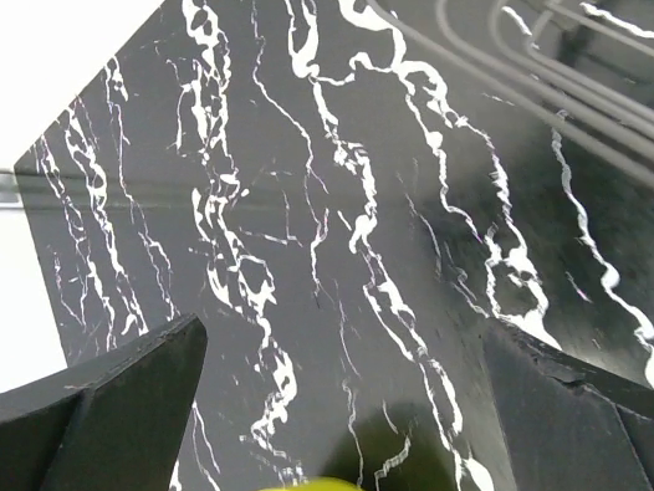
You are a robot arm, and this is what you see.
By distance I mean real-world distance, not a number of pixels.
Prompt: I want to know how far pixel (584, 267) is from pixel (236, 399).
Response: Roughly 22.5cm

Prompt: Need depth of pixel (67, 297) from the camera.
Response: Roughly 42.8cm

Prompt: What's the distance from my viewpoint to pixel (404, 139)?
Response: Roughly 23.8cm

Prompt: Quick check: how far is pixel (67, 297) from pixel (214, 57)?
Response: Roughly 25.4cm

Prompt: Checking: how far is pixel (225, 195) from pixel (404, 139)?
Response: Roughly 12.7cm

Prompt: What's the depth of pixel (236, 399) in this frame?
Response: Roughly 31.6cm

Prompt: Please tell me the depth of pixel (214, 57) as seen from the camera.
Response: Roughly 31.0cm

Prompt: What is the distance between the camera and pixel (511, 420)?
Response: Roughly 12.1cm

